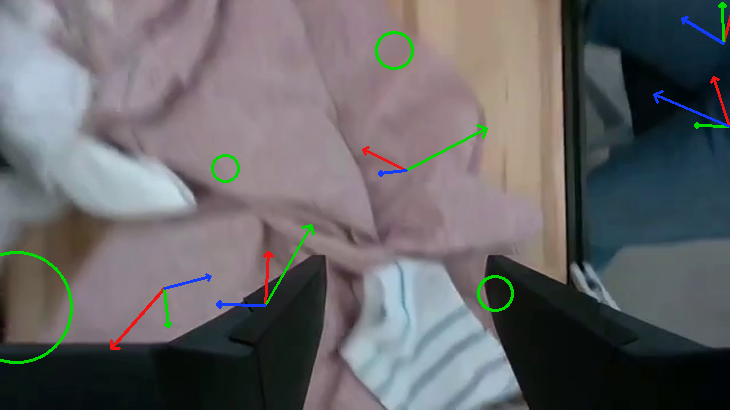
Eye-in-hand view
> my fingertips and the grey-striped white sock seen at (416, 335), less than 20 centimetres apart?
yes
